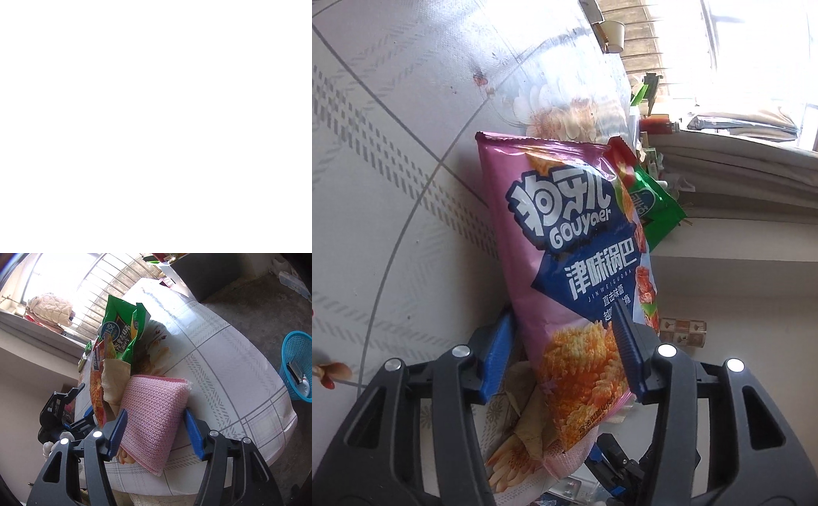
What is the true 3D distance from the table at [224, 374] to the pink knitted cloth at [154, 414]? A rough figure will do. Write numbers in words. eighty-one millimetres
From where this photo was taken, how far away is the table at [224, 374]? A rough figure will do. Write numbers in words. one hundred six millimetres
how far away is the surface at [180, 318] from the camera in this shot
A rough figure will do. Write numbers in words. one hundred seventy-three millimetres
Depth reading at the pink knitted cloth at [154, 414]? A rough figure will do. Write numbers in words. one hundred fourteen millimetres
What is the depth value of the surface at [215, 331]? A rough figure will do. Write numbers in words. one hundred twenty-six millimetres
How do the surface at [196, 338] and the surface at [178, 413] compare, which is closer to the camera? the surface at [178, 413]
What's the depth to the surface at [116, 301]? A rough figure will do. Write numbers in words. two hundred twenty-seven millimetres
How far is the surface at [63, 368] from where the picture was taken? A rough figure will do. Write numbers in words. one thousand sixty-three millimetres
